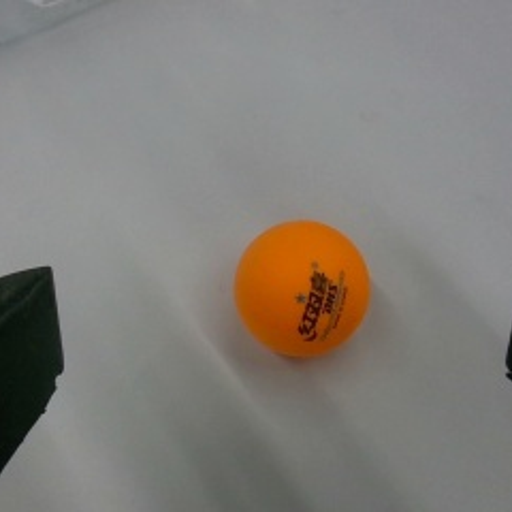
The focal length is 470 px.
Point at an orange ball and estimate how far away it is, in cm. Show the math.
Position in the image: (304, 282)
Opposite edges: (254, 240), (349, 335)
Size in the image = √((349 - 254)² + (335 - 240)²) = 134 px
Actual size ≈ 3.7 cm
Distance = focal length × actual size / size in the image = 470 × 3.7 / 134 = 13.0 cm
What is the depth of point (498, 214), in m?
0.176
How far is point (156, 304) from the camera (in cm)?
15.3
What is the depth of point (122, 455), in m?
0.133
